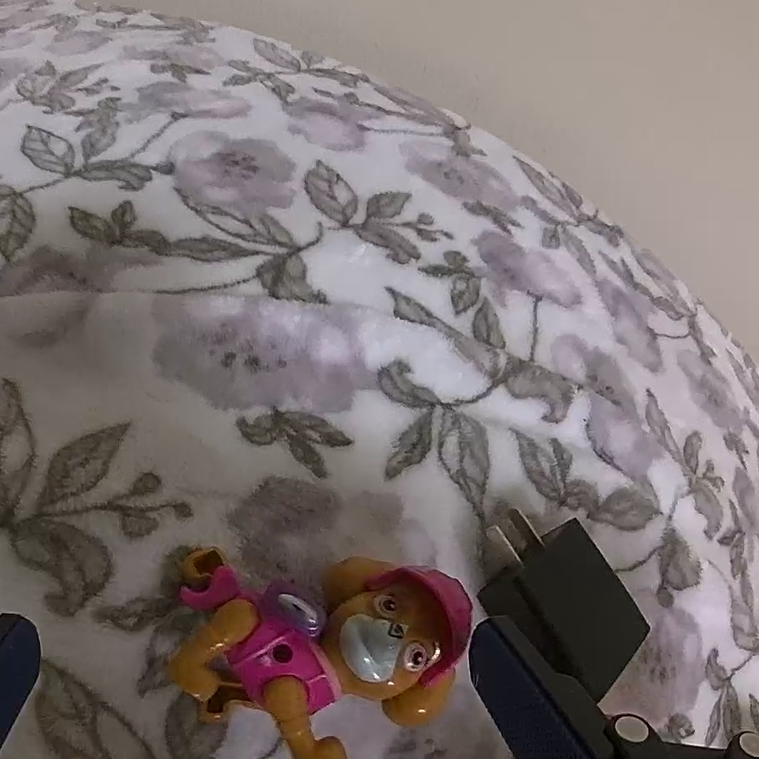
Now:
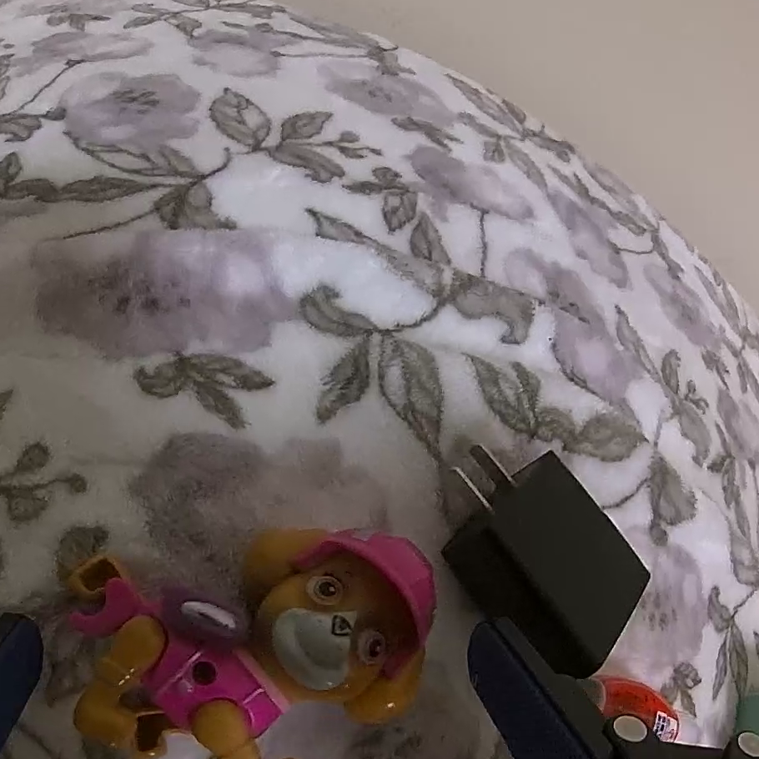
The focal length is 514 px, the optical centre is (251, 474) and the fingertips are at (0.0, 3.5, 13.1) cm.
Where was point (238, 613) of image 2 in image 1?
[319, 611]
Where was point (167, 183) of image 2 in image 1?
[267, 252]
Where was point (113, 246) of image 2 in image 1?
[224, 308]
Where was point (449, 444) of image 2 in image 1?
[491, 506]
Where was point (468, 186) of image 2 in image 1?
[526, 272]
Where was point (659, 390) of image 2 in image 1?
[678, 469]
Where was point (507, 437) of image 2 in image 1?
[540, 503]
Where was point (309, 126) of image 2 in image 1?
[390, 205]
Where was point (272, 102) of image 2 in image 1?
[359, 178]
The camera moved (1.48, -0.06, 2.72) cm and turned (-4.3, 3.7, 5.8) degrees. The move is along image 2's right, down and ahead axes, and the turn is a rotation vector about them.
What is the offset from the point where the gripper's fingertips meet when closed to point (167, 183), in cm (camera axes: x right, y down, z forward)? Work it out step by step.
Match in image 1: (267, 252)
Lens distortion: too large to triangulate
Estimated depth ≈ 16.3 cm
Right of the camera ≈ -3.1 cm
Down from the camera ≈ -10.5 cm
From the fingertips = (right, down, depth) − fingertips = (-3.1, -10.5, 16.3) − (0.0, 3.5, 13.1) = (-3.1, -14.0, 3.2) cm
Between the fingers? no
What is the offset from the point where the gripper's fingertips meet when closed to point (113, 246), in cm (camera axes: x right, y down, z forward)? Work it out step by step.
Match in image 1: (224, 308)
Lens distortion: too large to triangulate
Estimated depth ≈ 14.0 cm
Right of the camera ≈ -4.2 cm
Down from the camera ≈ -6.9 cm
From the fingertips = (right, down, depth) − fingertips = (-4.2, -6.9, 14.0) − (0.0, 3.5, 13.1) = (-4.2, -10.4, 0.9) cm
Between the fingers? no
